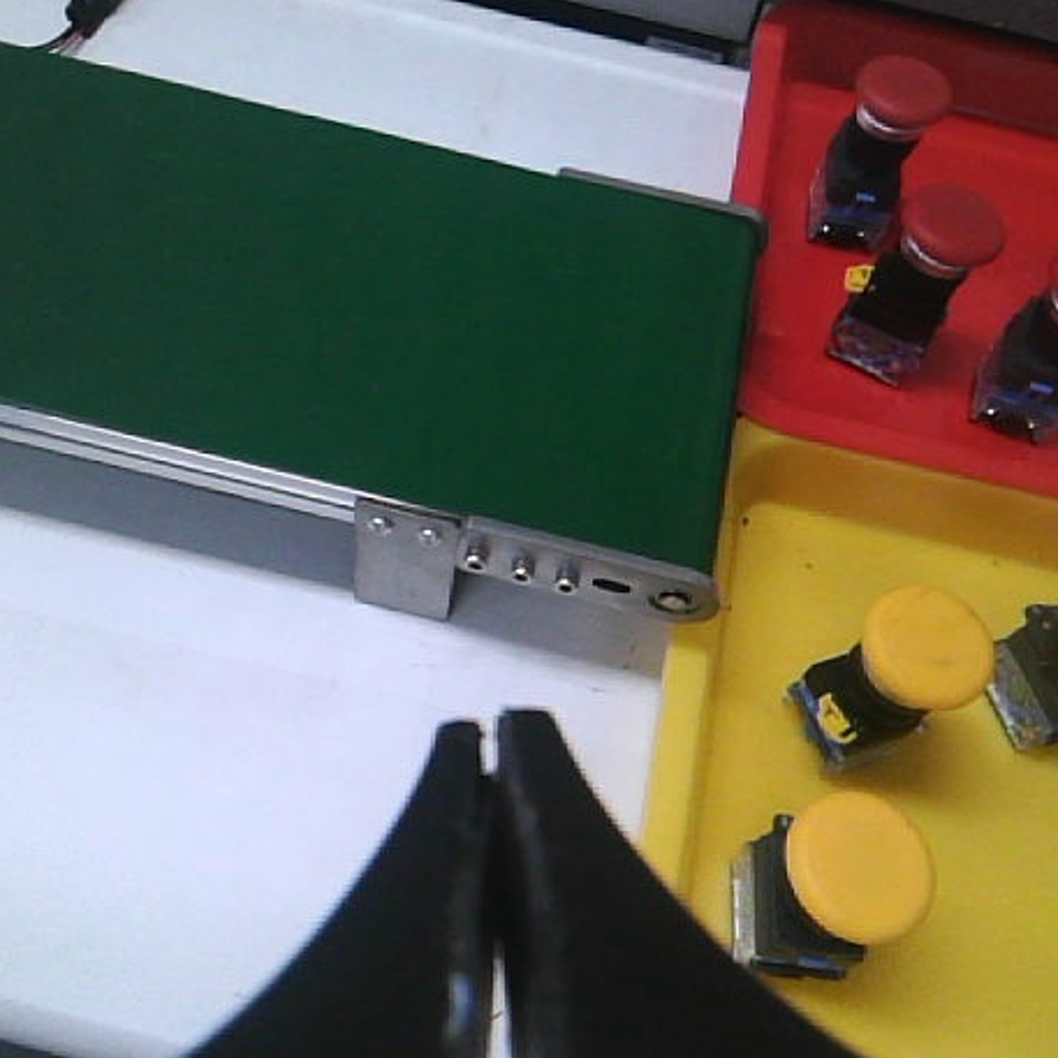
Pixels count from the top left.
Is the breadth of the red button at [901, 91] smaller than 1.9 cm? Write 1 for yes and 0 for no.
0
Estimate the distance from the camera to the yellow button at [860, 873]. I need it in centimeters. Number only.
29.0
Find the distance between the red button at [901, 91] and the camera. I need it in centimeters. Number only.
44.9
